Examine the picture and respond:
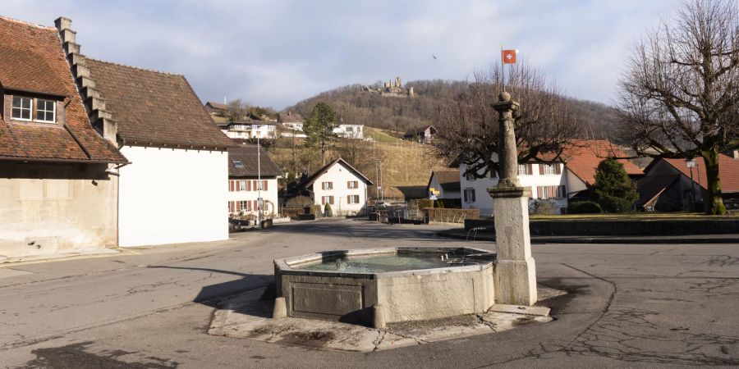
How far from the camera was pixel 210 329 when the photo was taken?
812 centimetres

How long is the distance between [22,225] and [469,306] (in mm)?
18867

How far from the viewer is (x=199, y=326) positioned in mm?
8375

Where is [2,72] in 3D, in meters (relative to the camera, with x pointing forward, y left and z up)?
(19.41, 14.76, 4.51)

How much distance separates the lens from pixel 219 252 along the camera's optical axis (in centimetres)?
2116

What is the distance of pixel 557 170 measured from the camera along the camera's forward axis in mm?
51875

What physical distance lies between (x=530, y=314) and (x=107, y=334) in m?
7.04

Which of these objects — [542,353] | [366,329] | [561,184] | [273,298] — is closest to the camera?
[542,353]

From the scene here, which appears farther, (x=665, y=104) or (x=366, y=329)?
(x=665, y=104)

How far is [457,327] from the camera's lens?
7.52 metres

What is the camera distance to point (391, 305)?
25.5ft

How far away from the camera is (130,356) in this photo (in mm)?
6633

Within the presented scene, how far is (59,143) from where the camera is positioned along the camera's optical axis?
1967 centimetres

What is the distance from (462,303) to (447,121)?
22373 millimetres

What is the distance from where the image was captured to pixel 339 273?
26.1 ft

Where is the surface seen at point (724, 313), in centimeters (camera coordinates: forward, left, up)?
(748, -551, -201)

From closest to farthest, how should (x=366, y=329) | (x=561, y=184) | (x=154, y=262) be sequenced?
(x=366, y=329), (x=154, y=262), (x=561, y=184)

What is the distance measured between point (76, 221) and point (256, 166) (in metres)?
41.2

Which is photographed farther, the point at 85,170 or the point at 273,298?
the point at 85,170

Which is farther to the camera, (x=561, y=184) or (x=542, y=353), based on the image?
(x=561, y=184)

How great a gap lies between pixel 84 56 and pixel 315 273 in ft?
72.1

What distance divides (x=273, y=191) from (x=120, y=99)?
37121 mm

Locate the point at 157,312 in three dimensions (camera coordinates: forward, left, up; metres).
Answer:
(9.57, 4.22, -2.54)
